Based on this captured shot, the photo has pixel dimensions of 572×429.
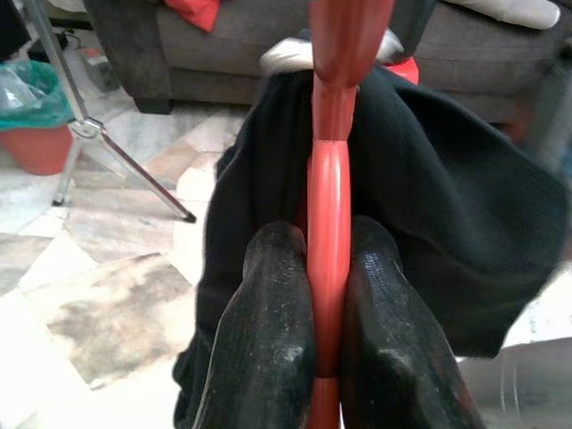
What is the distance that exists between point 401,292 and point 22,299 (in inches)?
43.01

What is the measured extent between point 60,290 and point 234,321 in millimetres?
1042

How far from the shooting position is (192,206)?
3.669 ft

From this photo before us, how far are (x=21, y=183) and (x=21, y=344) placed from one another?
55.4 cm

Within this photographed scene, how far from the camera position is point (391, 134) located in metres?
0.10

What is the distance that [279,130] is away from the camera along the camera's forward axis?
10.7 cm

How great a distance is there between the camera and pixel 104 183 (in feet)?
3.79

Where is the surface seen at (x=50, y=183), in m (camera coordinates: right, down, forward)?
(-0.760, -0.093, 1.141)

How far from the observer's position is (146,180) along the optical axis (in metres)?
0.98

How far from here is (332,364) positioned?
0.07 metres

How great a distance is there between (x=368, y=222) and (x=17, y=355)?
1.01 meters

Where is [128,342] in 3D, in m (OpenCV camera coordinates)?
(-0.376, 0.305, 0.838)

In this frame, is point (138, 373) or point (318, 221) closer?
point (318, 221)

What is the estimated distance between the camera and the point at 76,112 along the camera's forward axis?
842mm

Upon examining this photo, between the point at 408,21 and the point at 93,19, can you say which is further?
the point at 93,19

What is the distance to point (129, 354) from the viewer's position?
821 mm

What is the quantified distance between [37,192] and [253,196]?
4.116 feet

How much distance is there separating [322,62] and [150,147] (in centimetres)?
133.6

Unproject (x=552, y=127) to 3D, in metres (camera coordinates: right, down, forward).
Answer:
(0.089, -0.029, 0.119)

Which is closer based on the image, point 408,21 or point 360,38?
point 360,38

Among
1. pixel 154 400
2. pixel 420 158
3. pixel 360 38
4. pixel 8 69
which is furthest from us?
pixel 8 69

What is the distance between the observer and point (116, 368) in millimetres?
799

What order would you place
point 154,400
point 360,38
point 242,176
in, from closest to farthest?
point 360,38, point 242,176, point 154,400
